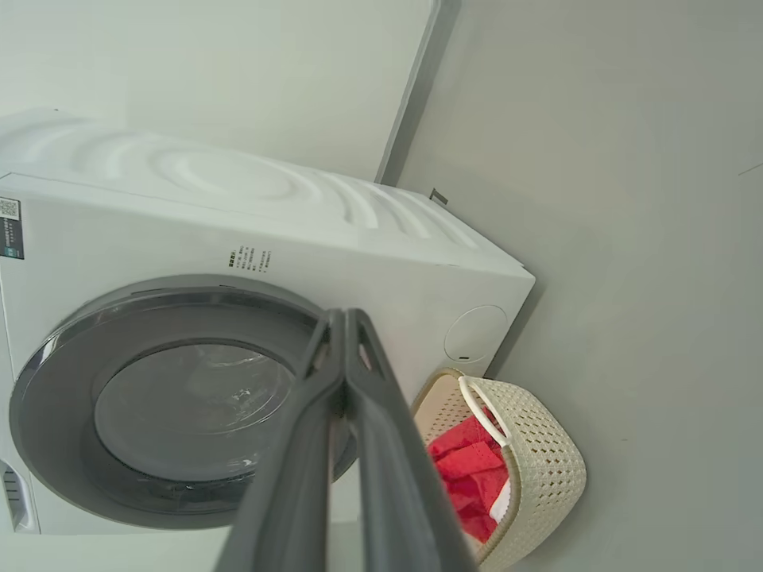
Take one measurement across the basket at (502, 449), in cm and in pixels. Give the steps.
Actual size ≈ 17.7 cm
Endpoints: (471, 378), (543, 539)
Apparent size = √((543 − 471)² + (539 − 378)²) = 176 px
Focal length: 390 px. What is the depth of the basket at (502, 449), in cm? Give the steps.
Depth = focal length × actual size / apparent size = 390 × 17.7 / 176 = 39.2 cm
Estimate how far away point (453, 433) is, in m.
0.488
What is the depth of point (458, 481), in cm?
45.7
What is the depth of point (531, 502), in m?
0.361
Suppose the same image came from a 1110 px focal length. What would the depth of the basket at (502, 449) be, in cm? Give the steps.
Depth = focal length × actual size / apparent size = 1110 × 17.7 / 176 = 111.6 cm
